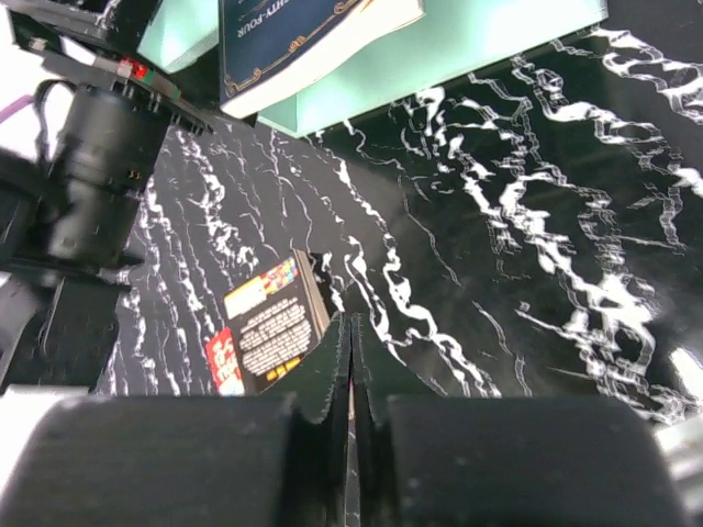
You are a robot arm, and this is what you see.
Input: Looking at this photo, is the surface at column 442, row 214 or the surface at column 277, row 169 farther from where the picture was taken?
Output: the surface at column 277, row 169
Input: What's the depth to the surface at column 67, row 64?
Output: approx. 253 millimeters
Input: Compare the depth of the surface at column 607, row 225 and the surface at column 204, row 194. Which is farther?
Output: the surface at column 204, row 194
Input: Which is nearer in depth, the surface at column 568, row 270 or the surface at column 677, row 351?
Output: the surface at column 677, row 351
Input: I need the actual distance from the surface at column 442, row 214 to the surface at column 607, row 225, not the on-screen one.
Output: approx. 142 millimeters
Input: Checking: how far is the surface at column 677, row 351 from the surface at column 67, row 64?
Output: approx. 438 millimeters
